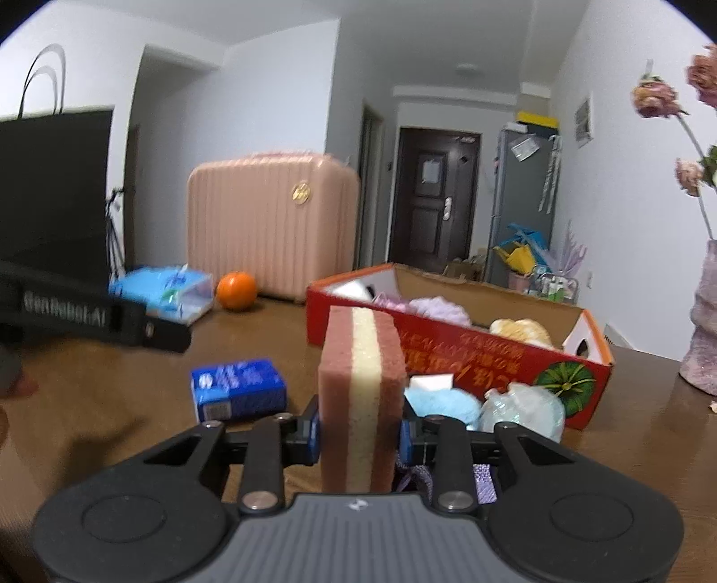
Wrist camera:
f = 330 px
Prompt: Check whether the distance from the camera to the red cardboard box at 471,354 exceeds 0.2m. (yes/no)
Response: yes

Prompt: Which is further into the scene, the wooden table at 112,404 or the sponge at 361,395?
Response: wooden table

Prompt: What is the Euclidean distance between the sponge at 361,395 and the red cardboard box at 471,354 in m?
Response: 0.21

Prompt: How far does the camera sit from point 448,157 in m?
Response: 4.15

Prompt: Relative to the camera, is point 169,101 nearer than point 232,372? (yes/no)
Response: no

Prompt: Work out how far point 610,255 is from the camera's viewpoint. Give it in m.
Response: 1.24

